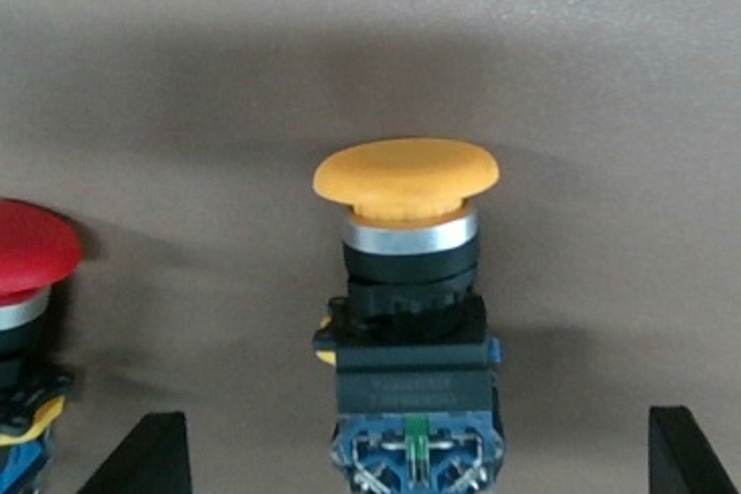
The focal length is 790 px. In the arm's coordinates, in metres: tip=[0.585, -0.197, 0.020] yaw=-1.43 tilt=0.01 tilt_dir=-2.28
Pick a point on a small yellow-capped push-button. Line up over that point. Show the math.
Small yellow-capped push-button: pixel (407, 328)
Spot straight below the gripper: (419, 415)
Offset right in the picture ≈ -0.001 m
Offset up in the picture ≈ 0.018 m
Picture right, in the arm's axes = (cos(yaw), sin(yaw)) = (cos(-1.43), sin(-1.43)) = (0.140, -0.990)
Picture up, in the arm's axes = (-sin(yaw), cos(yaw)) = (0.990, 0.140)
Move = offset right * picture right + offset up * picture up = -0.001 * (0.140, -0.990) + 0.018 * (0.990, 0.140) = (0.018, 0.004) m
Goal = tip + move = (0.585, -0.197) + (0.018, 0.004) = (0.603, -0.193) m
Distance to move = sqrt(0.018^2 + 0.004^2) = 0.018 m
Lined up before moving (within 0.02 m)? 0.018 < 0.02, so yes
